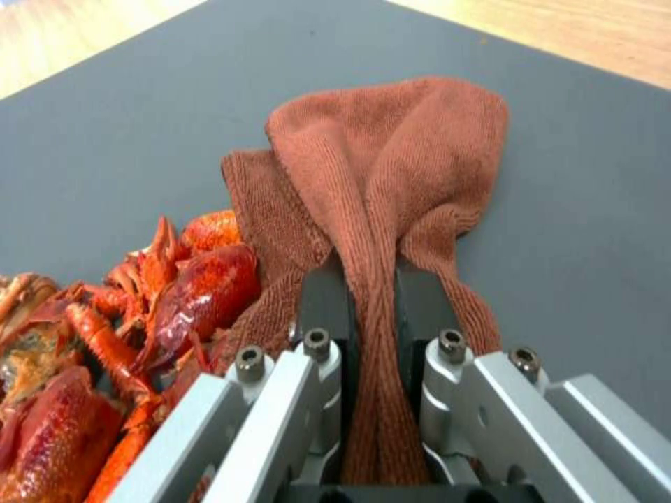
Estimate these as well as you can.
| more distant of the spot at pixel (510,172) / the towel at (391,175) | the spot at pixel (510,172) |
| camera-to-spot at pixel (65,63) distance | 344 mm |
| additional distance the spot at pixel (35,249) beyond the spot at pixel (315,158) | 47 mm |
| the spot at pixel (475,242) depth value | 151 mm |
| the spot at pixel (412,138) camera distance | 153 mm |
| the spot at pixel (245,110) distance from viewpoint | 240 mm |
